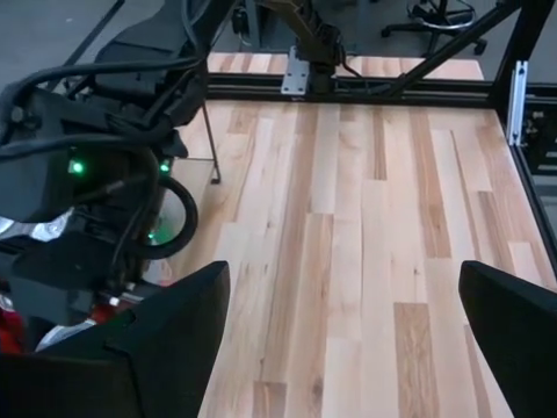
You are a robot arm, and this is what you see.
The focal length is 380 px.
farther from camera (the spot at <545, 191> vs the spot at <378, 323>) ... the spot at <545, 191>
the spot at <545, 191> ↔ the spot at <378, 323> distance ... 1.575 m
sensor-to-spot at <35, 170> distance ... 0.215 m
